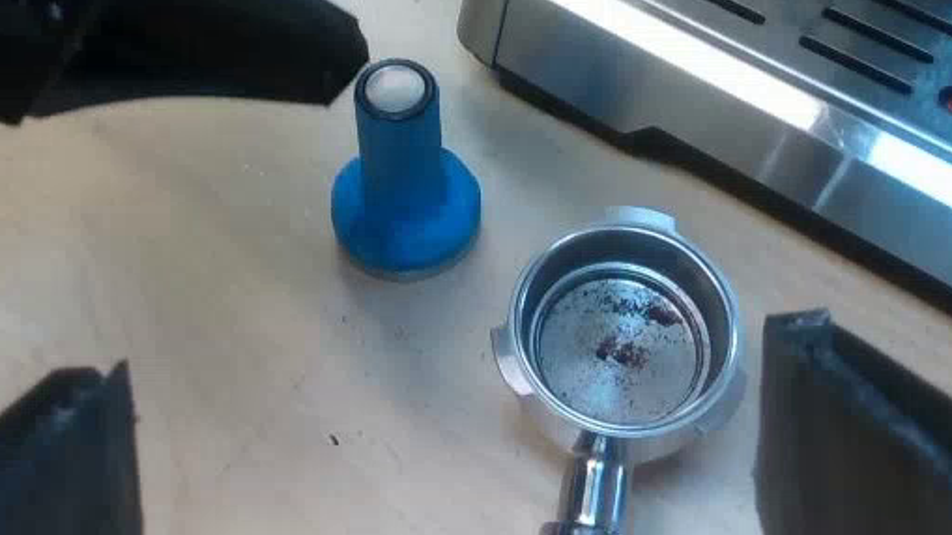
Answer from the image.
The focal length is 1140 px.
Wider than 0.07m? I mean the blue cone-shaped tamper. no
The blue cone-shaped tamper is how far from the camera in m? 0.359m
